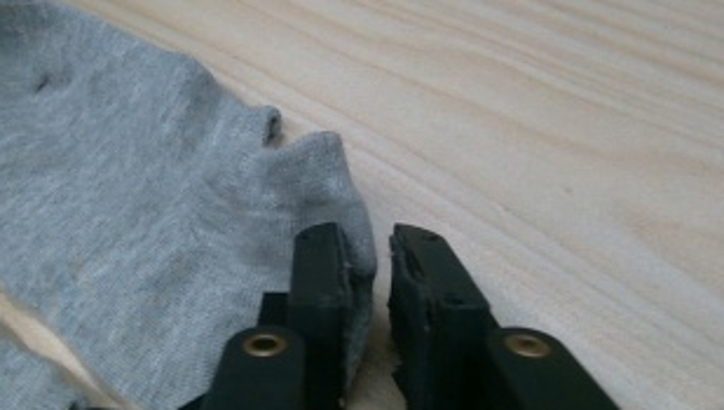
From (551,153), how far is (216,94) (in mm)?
93

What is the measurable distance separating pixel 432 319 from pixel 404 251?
19 mm

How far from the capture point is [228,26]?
16.8cm

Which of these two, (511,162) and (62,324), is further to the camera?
(511,162)

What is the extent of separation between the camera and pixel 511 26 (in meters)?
0.16

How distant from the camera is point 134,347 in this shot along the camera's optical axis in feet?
0.31

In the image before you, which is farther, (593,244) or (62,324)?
(593,244)

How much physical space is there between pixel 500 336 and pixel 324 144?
49mm

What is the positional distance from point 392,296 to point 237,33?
115 millimetres

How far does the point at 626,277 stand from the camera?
121mm

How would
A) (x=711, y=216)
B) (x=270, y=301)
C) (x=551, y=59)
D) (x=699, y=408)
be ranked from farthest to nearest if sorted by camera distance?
(x=551, y=59)
(x=711, y=216)
(x=699, y=408)
(x=270, y=301)

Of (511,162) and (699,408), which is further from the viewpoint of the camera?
(511,162)

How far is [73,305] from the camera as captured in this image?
0.10 m

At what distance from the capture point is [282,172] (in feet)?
0.35

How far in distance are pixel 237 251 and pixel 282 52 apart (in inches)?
3.06

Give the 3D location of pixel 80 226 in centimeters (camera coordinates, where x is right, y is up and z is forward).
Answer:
(-6.9, -0.5, 11.9)

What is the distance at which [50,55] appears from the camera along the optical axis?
0.523ft

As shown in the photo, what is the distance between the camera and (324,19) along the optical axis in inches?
6.58

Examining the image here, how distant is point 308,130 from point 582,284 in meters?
0.08

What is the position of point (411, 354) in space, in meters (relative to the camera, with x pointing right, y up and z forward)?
(0.007, -0.023, 0.078)

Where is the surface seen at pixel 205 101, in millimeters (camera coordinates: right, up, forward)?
(-44, 29, 141)

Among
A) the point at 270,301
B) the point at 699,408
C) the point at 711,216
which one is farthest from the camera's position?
the point at 711,216

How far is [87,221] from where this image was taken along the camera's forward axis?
0.12 m
